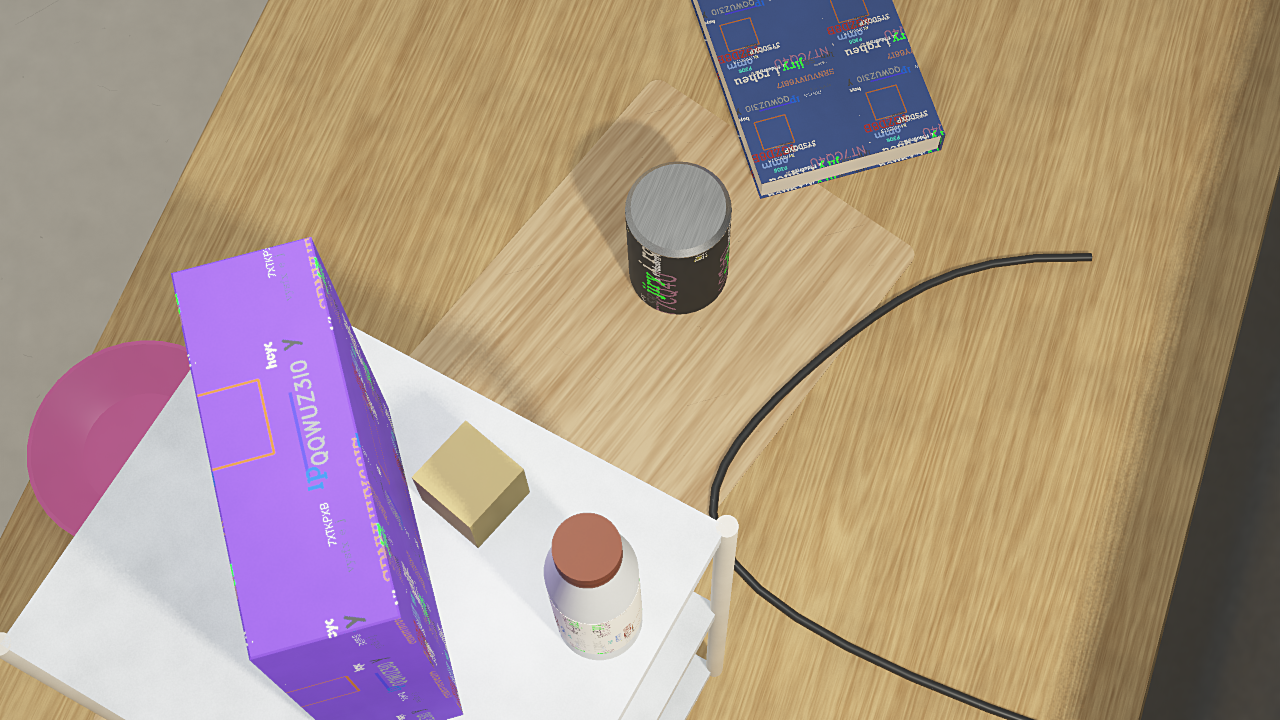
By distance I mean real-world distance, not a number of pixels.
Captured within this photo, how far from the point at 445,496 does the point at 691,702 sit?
403 millimetres

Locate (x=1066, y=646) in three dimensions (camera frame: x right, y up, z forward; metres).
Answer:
(0.294, -0.197, 1.226)

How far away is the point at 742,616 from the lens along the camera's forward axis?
48.77 inches

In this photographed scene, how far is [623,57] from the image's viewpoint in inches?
55.19

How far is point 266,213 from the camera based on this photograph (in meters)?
1.359

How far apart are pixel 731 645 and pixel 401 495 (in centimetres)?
45.0

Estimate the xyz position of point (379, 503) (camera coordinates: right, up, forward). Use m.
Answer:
(-0.103, -0.057, 0.707)

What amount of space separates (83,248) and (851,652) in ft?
4.464

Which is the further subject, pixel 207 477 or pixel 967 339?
pixel 967 339

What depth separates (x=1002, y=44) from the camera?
1399mm

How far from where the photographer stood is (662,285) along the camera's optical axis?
1.270 metres

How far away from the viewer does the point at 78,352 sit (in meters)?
2.184

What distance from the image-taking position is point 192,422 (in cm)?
91.8

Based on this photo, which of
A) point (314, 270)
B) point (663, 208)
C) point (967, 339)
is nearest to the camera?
point (314, 270)

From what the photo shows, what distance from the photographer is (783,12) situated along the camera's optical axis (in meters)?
1.383

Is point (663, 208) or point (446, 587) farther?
point (663, 208)

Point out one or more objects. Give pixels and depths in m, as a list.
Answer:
- cube [471,483]: 0.862 m

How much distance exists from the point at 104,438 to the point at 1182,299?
797 millimetres
